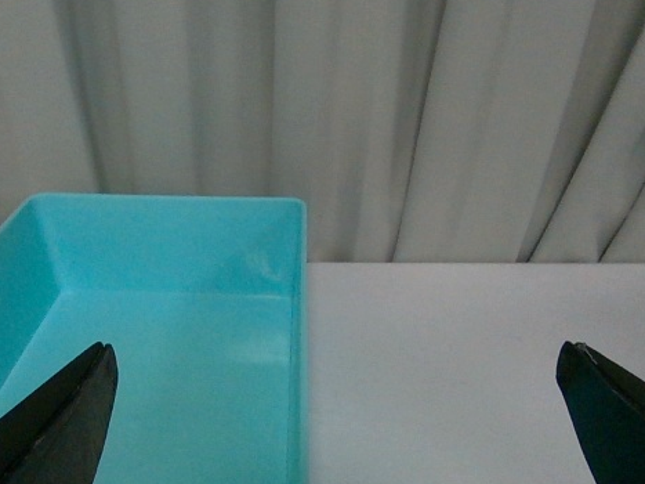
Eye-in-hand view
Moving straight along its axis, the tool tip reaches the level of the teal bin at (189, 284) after 34 cm.
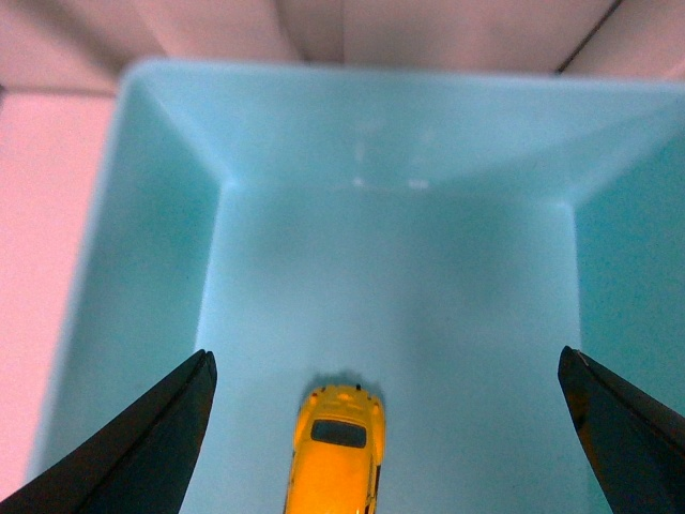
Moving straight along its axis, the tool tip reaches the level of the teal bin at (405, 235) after 15 cm.
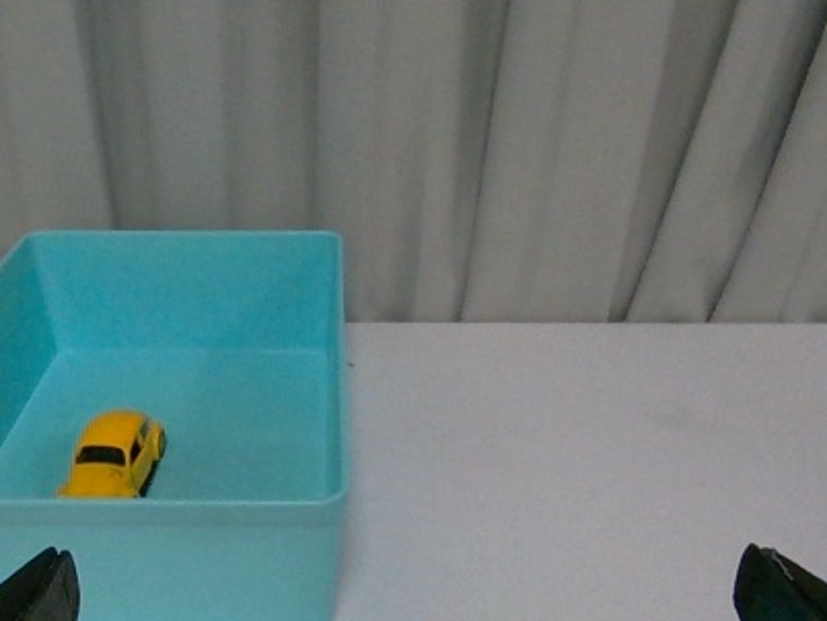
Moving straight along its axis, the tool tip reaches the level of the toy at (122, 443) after 31 cm.
